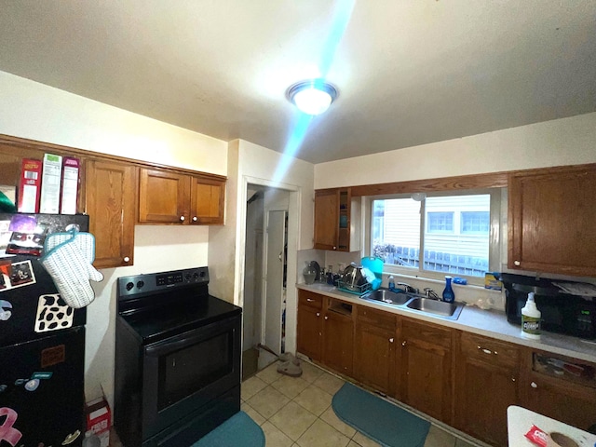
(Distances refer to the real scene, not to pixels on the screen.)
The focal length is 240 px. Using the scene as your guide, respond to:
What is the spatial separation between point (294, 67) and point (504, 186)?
1.91 metres

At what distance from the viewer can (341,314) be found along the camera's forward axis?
2.53 m

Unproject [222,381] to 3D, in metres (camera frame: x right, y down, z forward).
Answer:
(-0.59, 1.23, 1.89)

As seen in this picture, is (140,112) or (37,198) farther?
(140,112)

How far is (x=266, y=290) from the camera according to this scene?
3.26m

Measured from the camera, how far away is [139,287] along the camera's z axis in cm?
192

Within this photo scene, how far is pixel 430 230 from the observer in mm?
2643

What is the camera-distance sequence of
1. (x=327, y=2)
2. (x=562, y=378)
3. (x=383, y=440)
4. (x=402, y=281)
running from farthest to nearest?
(x=402, y=281)
(x=383, y=440)
(x=562, y=378)
(x=327, y=2)

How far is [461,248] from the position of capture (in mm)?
2441

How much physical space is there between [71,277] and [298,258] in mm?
2055

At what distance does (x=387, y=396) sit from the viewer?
7.20ft

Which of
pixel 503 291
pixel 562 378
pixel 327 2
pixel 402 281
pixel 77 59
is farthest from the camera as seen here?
pixel 402 281

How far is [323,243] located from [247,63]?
2.12 metres

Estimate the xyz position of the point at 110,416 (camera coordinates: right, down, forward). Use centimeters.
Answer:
(-131, 135, 169)

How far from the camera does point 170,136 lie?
201 centimetres

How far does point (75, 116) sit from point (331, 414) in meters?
2.91

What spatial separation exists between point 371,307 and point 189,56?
7.59 ft

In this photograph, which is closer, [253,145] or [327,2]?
[327,2]

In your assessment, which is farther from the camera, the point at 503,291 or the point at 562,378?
the point at 503,291

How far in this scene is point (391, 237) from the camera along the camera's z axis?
2.91m

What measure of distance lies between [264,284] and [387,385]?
1.78 meters

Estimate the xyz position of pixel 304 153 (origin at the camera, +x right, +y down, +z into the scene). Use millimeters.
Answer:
(66, -771, 2658)

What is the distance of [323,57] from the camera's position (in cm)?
115
